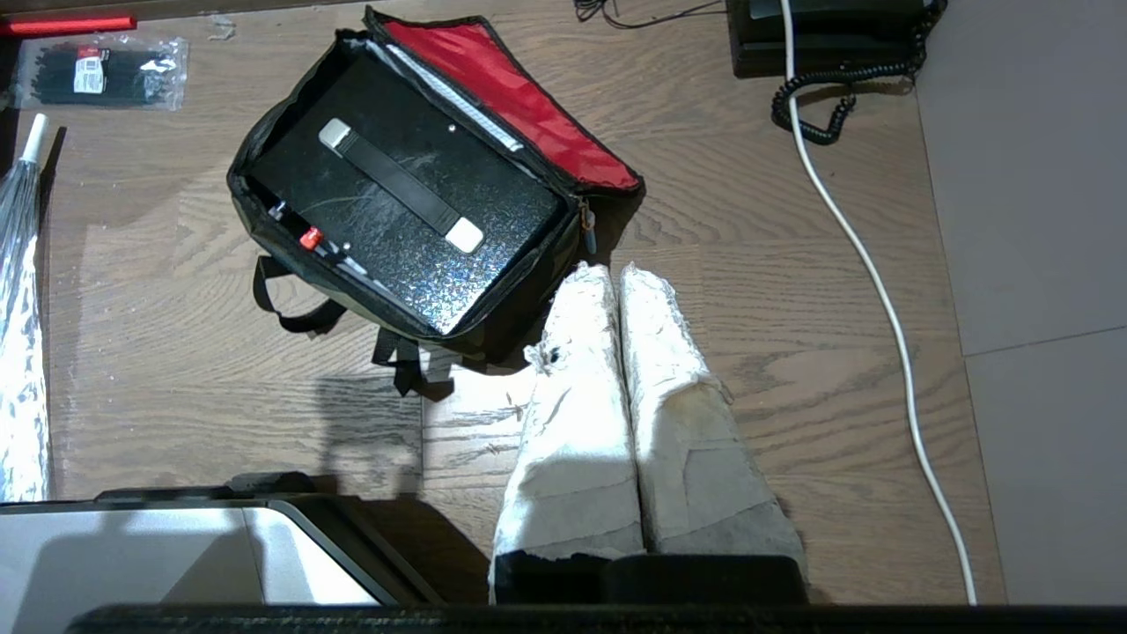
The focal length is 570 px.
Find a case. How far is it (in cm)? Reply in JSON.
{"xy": [494, 202], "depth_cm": 53.4}
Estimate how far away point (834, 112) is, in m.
0.685
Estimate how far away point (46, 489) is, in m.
0.657
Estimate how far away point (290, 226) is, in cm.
56.1
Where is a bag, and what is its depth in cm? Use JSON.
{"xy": [494, 331], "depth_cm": 54.7}
